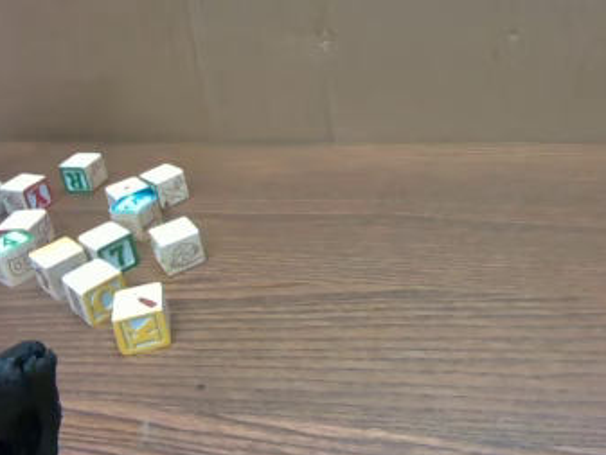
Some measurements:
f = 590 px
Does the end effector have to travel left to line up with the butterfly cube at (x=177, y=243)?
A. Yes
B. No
A

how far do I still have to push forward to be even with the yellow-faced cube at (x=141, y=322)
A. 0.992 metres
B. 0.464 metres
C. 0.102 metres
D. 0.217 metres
D

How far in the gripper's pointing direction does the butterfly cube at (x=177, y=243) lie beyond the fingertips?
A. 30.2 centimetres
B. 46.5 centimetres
A

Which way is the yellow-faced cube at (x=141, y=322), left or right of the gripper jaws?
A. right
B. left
B

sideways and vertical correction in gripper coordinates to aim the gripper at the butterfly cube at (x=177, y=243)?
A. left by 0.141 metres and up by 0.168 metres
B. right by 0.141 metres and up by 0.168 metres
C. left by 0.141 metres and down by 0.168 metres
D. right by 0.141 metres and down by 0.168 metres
C

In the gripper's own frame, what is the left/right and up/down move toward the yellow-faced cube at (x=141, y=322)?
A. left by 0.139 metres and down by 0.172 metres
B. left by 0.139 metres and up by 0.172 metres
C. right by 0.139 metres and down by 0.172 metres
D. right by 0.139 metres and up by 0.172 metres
A

